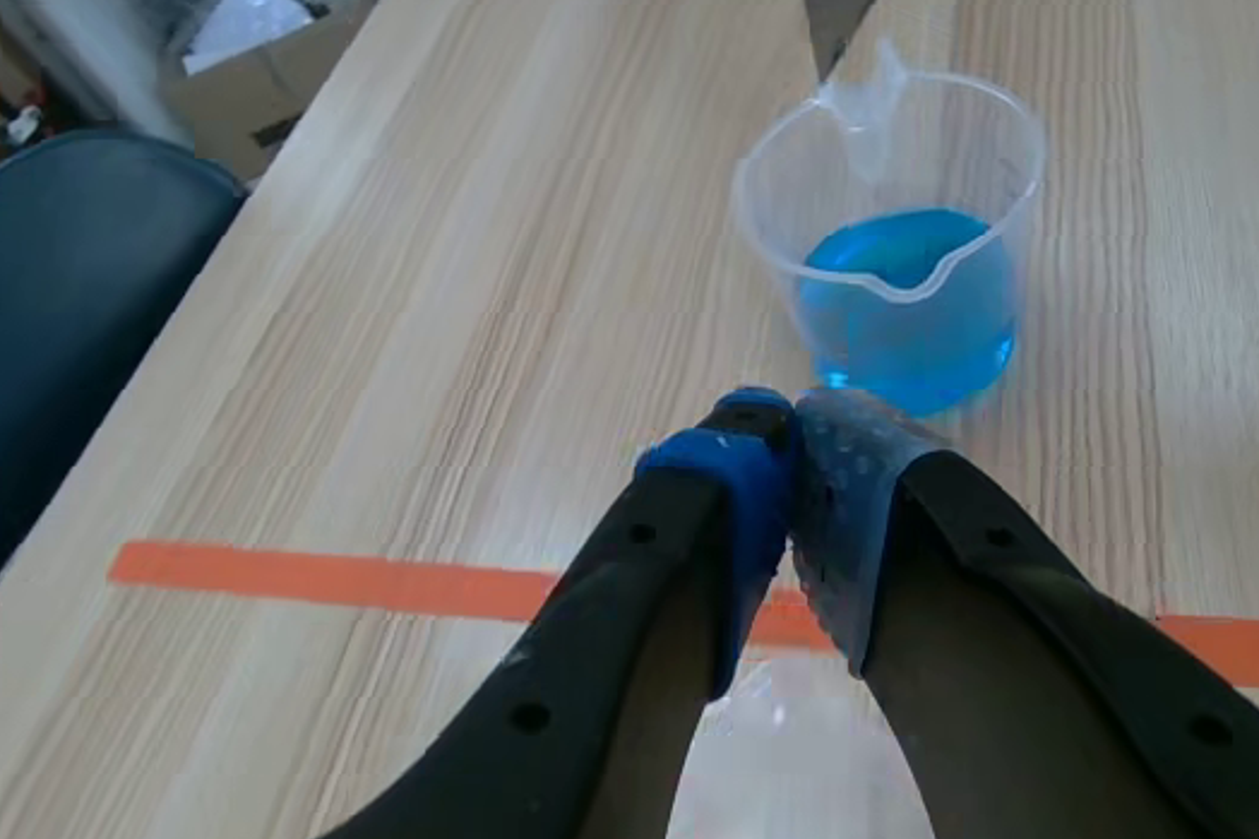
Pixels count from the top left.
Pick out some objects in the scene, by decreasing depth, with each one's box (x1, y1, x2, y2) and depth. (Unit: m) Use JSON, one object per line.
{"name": "clear plastic cup", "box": [733, 41, 1045, 416], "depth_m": 0.348}
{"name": "blue liquid", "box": [798, 209, 1019, 416], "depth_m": 0.295}

